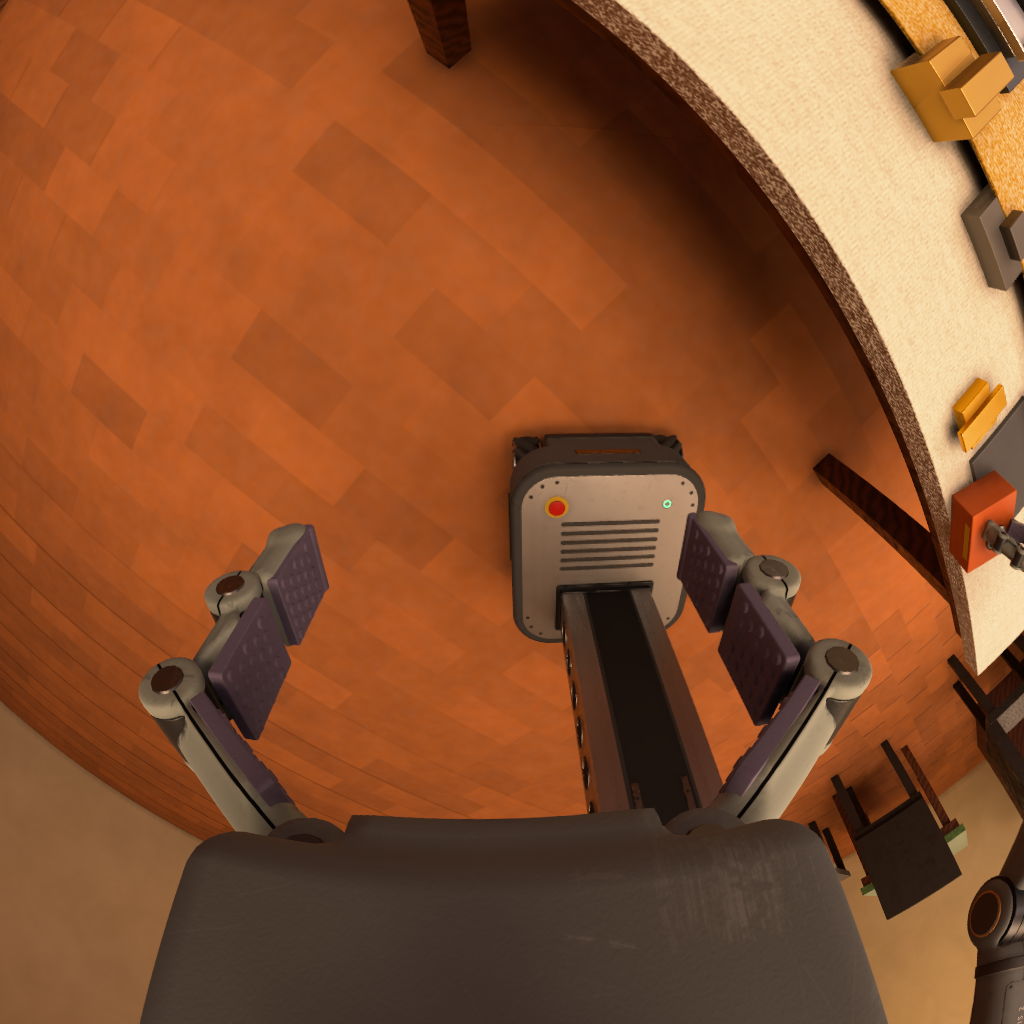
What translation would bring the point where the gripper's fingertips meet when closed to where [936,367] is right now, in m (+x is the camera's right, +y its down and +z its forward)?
(0.433, -0.157, 0.212)

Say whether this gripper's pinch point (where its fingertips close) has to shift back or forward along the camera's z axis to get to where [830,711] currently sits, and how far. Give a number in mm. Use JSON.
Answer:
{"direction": "back", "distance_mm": 64}

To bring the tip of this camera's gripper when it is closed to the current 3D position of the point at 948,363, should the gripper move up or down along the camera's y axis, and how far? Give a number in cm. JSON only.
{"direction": "up", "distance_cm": 16.4}

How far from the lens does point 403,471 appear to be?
1199mm

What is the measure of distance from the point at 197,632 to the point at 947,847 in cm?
348.3

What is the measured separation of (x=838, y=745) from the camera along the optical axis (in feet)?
6.503

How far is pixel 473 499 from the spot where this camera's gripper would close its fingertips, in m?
1.107

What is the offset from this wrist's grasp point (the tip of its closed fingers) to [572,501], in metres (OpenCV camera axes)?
(0.123, -0.032, 0.831)

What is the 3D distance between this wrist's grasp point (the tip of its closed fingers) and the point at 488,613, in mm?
1316

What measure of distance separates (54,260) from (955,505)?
2.008 metres

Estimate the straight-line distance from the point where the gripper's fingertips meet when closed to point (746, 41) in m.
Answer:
0.429

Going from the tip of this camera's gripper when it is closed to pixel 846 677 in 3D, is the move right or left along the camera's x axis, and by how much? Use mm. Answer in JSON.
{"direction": "right", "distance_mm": 66}

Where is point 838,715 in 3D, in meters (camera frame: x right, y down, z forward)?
(0.064, 0.040, 0.076)

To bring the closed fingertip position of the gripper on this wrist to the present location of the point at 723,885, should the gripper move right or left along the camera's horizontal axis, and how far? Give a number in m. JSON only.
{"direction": "right", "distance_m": 0.024}

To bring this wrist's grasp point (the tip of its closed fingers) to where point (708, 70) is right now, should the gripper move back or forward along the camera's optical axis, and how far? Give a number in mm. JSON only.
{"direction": "forward", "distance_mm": 102}

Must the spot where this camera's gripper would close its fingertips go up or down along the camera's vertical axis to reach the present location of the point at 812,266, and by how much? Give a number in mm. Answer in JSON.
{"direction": "up", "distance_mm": 263}

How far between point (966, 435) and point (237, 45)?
154.2 centimetres

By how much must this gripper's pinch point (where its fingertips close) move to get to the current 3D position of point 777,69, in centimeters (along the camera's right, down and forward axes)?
(21.3, -36.0, 9.4)

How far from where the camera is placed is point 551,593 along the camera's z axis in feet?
3.543

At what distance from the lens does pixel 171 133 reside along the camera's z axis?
73.5 centimetres
